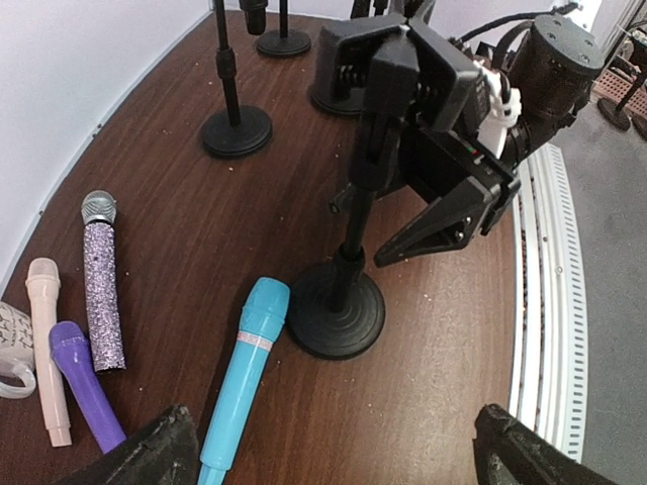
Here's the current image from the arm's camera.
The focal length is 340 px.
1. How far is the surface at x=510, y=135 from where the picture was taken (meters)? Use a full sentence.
Seen from the camera, the surface at x=510, y=135 lies at a depth of 0.211 meters.
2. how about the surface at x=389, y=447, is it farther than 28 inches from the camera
No
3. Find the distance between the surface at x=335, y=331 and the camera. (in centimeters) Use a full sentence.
The surface at x=335, y=331 has a depth from the camera of 34.8 centimeters.
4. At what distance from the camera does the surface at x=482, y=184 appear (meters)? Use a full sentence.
The depth of the surface at x=482, y=184 is 0.188 meters.
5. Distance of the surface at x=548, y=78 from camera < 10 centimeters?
No
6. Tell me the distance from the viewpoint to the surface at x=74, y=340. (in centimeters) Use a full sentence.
The surface at x=74, y=340 is at a depth of 29.1 centimeters.
